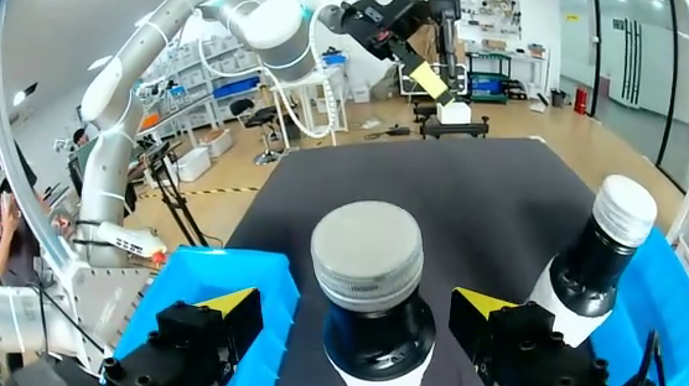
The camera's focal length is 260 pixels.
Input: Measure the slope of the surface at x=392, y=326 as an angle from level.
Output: Around 87 deg
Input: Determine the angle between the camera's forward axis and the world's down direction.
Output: Around 57 deg
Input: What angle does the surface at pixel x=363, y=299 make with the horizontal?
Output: Around 83 deg
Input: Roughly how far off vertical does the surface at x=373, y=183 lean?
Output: Around 90 deg
